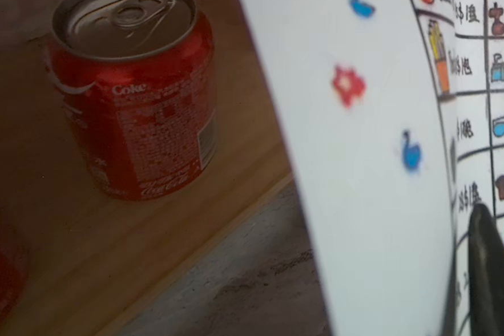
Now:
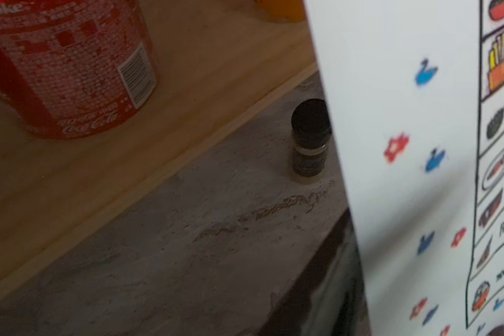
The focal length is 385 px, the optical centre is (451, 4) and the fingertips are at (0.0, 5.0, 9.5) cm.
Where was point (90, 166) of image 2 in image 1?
[162, 226]
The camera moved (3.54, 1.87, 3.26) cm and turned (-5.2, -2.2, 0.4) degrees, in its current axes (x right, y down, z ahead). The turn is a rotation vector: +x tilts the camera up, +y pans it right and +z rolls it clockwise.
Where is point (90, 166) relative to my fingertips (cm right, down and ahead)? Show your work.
In image 1: (162, 226)
Lens distortion: small
Corrected for the turn = (162, 226) rotated by (5.2, 2.2, -0.4) degrees = (198, 178)
Disparity in x = 198 - 90 = 108 px
Pixels from centre = 198 - 451 = -253 px
Depth = (focal length · move right - pixels from centre · move ahead) / disparity = (385 · 3.54 - (-253) · 3.26) / 108 = (1362.9 - (-824.78)) / 108 = 2187.68 / 108 = 20.3 cm
Right of the camera ≈ -19.1 cm
Down from the camera ≈ 8.0 cm
From the fingertips = (right, down, depth) - fingertips = (-19.1, 8.0, 20.3) - (0.0, 5.0, 9.5) = (-19.1, 3.0, 10.8) cm
If I closed now, would that point be between the fingertips? no
